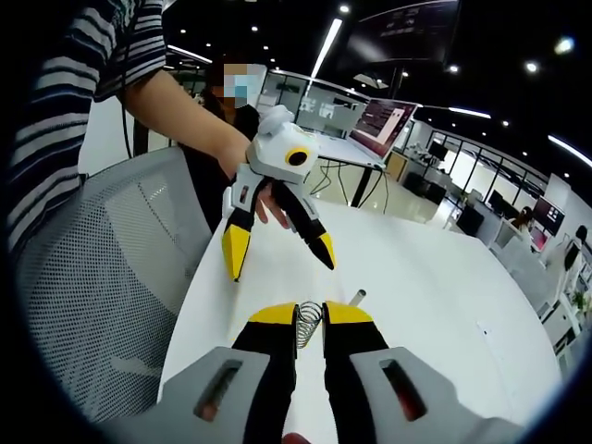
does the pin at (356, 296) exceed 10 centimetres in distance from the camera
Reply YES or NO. YES
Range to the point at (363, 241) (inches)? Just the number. 17.9
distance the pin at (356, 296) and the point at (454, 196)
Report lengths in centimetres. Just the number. 567.9
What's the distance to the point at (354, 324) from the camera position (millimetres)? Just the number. 77
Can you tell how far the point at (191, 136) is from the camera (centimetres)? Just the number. 22.3
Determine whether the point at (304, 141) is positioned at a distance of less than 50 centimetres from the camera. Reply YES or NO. YES
